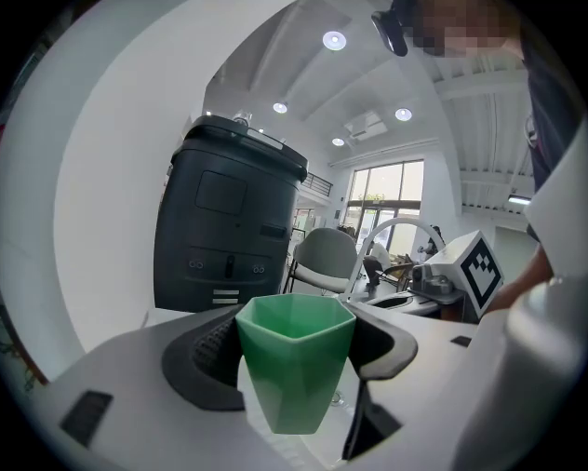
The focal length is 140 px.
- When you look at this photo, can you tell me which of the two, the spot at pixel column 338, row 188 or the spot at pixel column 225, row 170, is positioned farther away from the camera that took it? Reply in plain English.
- Depth comparison of the spot at pixel column 338, row 188 and the spot at pixel column 225, row 170: the farther is the spot at pixel column 338, row 188.
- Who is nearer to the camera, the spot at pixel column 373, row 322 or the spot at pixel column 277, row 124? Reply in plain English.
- Comparing how far the spot at pixel column 373, row 322 and the spot at pixel column 277, row 124 are from the camera, the nearer is the spot at pixel column 373, row 322.
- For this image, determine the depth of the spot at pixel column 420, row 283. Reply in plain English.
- The spot at pixel column 420, row 283 has a depth from the camera of 146 mm.
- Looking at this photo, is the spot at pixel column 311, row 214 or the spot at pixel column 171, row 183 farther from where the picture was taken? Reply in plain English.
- Seen from the camera, of the spot at pixel column 311, row 214 and the spot at pixel column 171, row 183 the further one is the spot at pixel column 311, row 214.
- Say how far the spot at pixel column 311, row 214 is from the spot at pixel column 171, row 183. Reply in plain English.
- The spot at pixel column 311, row 214 and the spot at pixel column 171, row 183 sit about 6781 mm from each other.
